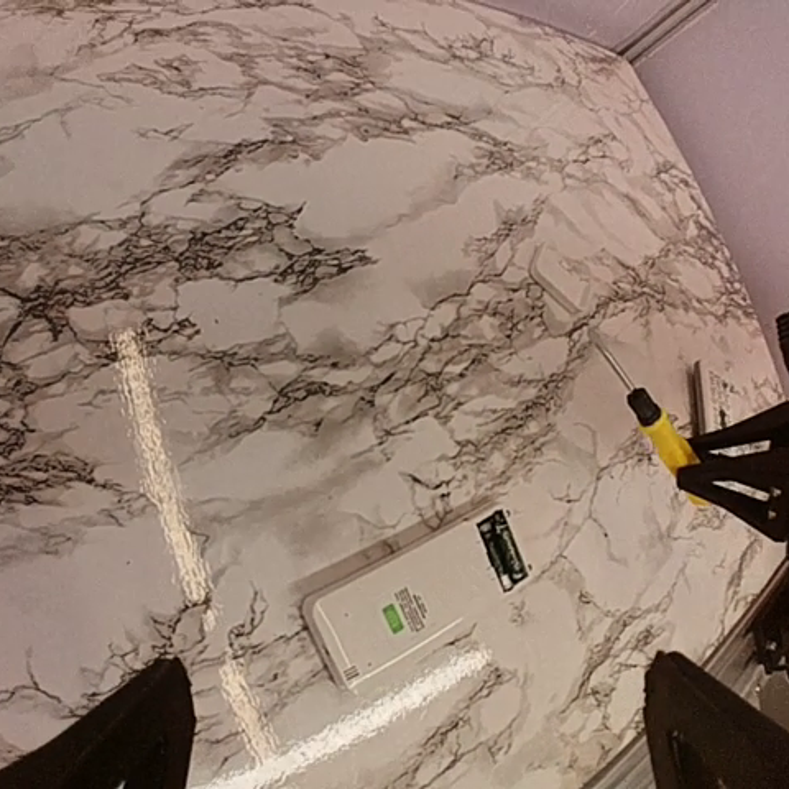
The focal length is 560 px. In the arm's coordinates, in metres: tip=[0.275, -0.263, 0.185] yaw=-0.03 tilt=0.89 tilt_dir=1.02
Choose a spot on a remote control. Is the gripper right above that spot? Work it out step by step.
Remote control: at (413, 609)
Going straight down, the gripper lands at: (224, 623)
Error right in the image: about 0.092 m
Error up in the image: about 0.008 m
Image right, in the arm's axes = (cos(yaw), sin(yaw)) = (cos(-0.03), sin(-0.03)) = (1.000, -0.030)
Image up, in the arm's axes = (-sin(yaw), cos(yaw)) = (0.030, 1.000)
Move = error right * image right + error up * image up = 0.092 * (1.000, -0.030) + 0.008 * (0.030, 1.000) = (0.092, 0.005) m
Target = tip + move = (0.275, -0.263) + (0.092, 0.005) = (0.367, -0.258) m
Length of the move = sqrt(0.092^2 + 0.005^2) = 0.092 m
Lined up (within 0.02 m)? 0.092 >= 0.02, so no
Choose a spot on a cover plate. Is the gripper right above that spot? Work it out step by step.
Cover plate: at (559, 283)
Going straight down, the gripper lands at: (224, 623)
Error right in the image: about 0.236 m
Error up in the image: about 0.244 m
Image right, in the arm's axes = (cos(yaw), sin(yaw)) = (cos(-0.03), sin(-0.03)) = (1.000, -0.030)
Image up, in the arm's axes = (-sin(yaw), cos(yaw)) = (0.030, 1.000)
Move = error right * image right + error up * image up = 0.236 * (1.000, -0.030) + 0.244 * (0.030, 1.000) = (0.243, 0.237) m
Target = tip + move = (0.275, -0.263) + (0.243, 0.237) = (0.518, -0.026) m
Length of the move = sqrt(0.243^2 + 0.237^2) = 0.339 m
Lined up (within 0.02 m)? 0.339 >= 0.02, so no
